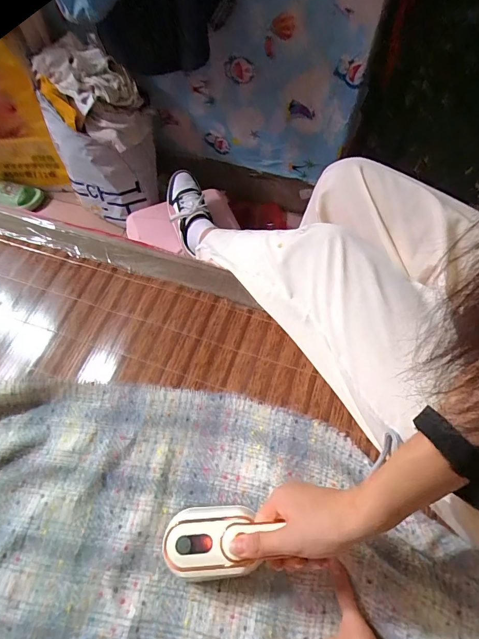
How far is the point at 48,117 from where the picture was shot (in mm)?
974

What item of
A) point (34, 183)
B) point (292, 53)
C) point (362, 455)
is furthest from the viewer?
point (34, 183)

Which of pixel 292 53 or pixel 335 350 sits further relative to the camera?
pixel 292 53

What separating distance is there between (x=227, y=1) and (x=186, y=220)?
1.438 ft

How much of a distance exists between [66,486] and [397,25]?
3.083 ft

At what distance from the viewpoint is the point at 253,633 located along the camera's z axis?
0.393 meters

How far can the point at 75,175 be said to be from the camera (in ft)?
3.483

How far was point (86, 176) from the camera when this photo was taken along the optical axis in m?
1.039

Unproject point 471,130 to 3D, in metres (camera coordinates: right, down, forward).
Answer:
(0.549, -0.446, 0.871)

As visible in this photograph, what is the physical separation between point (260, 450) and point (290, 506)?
0.411 ft

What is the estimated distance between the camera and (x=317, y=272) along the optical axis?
20.29 inches

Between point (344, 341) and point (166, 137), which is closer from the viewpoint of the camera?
point (344, 341)

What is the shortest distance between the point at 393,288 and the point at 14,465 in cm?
53.4

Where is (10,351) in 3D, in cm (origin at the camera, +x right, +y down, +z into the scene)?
(-34.5, 4.9, 55.3)

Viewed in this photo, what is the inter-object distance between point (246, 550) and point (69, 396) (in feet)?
1.025

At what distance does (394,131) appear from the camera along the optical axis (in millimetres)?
887

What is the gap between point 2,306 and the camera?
584mm

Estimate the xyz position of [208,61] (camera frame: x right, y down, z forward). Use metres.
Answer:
(-0.076, -0.628, 0.897)

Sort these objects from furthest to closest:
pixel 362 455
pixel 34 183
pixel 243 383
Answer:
pixel 34 183, pixel 243 383, pixel 362 455

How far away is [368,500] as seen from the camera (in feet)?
1.031

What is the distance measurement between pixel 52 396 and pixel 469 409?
0.490 meters

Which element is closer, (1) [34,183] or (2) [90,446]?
(2) [90,446]

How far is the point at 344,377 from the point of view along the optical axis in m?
0.481
